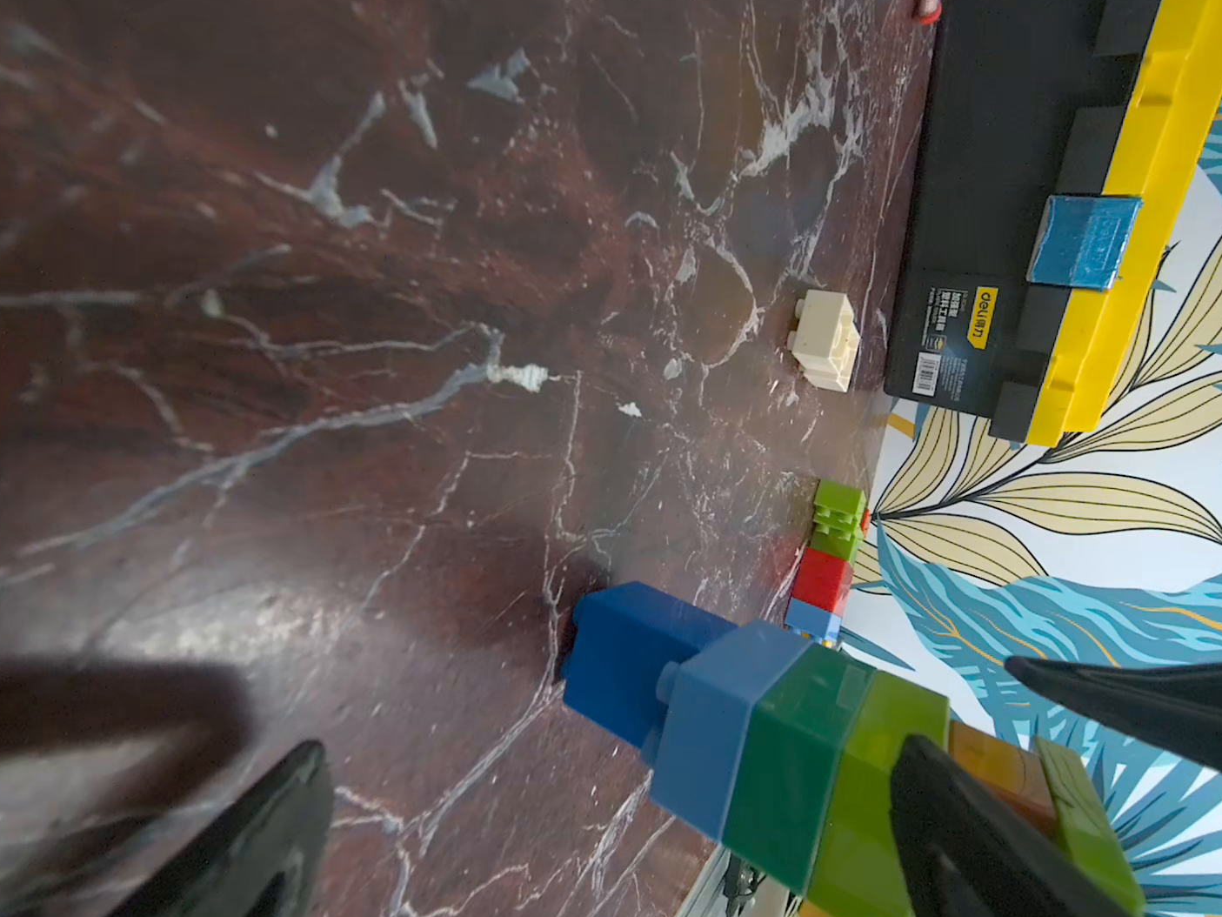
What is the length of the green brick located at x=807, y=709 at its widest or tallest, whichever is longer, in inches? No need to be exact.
About 2 in.
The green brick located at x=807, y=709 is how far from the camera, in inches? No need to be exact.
About 5 in.
